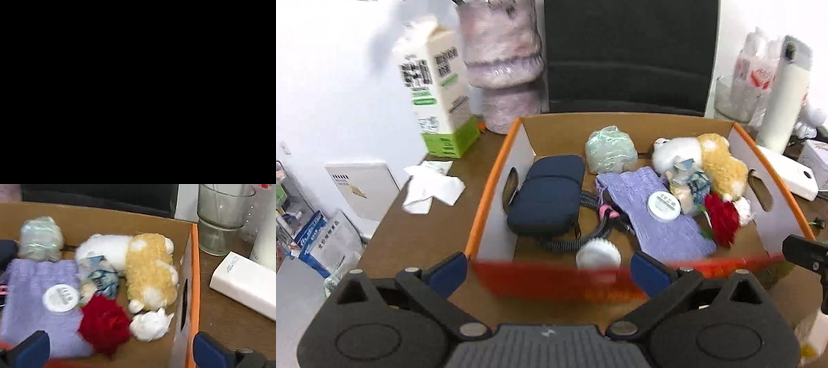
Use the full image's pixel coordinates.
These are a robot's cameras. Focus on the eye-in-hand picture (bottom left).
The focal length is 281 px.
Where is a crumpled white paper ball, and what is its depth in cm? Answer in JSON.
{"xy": [151, 324], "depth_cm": 27.9}
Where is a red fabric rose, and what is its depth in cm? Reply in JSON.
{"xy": [105, 323], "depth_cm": 25.8}
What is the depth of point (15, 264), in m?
0.332
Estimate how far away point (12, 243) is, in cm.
37.2
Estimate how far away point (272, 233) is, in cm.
33.5
